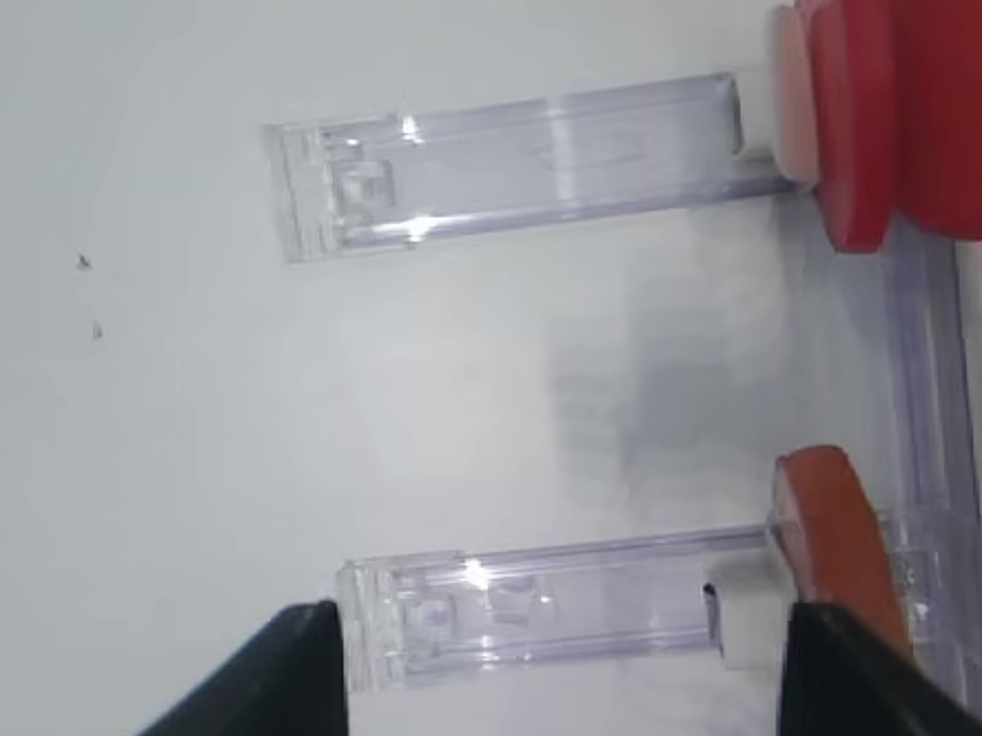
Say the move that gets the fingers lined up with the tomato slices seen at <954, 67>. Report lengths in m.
Roughly 0.084 m right and 0.050 m up.
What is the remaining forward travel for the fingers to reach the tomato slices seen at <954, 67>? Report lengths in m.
0.135 m forward.
